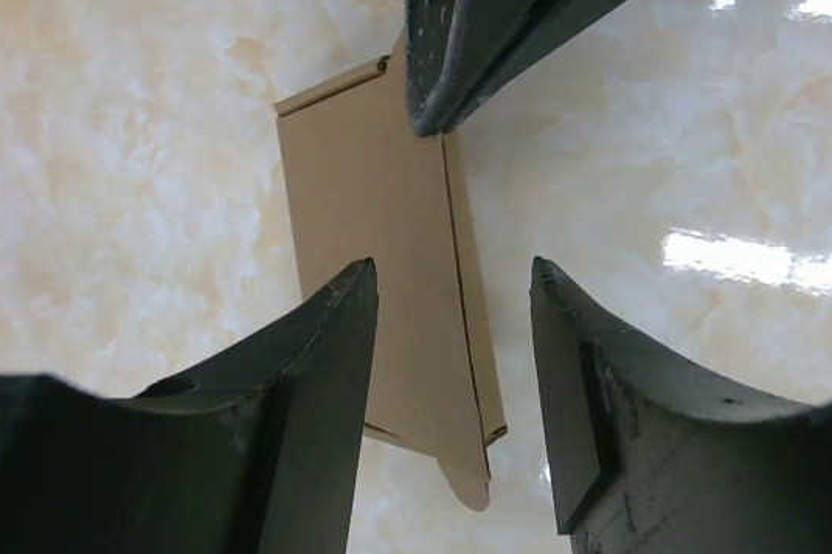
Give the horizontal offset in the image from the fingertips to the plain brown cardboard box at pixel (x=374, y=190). 2.6 cm to the left
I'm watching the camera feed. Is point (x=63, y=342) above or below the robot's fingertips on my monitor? below
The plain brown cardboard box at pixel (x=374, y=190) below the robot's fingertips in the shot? no
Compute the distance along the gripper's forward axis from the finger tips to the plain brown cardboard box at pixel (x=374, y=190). 5.3 cm
